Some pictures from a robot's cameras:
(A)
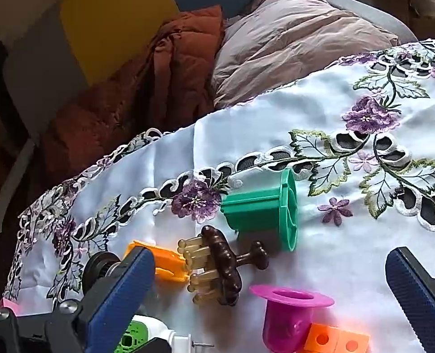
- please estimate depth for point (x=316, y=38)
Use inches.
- 16.5 in
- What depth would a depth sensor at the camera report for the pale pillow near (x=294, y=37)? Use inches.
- 17.4 in
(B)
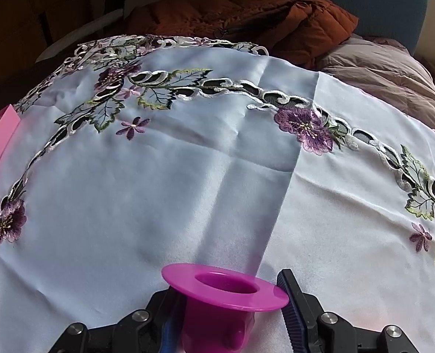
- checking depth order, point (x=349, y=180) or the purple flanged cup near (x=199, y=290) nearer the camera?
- The purple flanged cup near (x=199, y=290)
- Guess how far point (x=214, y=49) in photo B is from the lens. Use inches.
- 11.1 in
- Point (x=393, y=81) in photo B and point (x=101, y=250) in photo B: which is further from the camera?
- Point (x=393, y=81) in photo B
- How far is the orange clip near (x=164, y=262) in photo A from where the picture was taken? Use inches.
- 9.3 in
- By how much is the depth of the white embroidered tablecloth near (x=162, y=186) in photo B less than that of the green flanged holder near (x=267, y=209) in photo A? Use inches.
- 2.5 in
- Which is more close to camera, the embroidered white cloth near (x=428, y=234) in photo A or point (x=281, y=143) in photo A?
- The embroidered white cloth near (x=428, y=234) in photo A
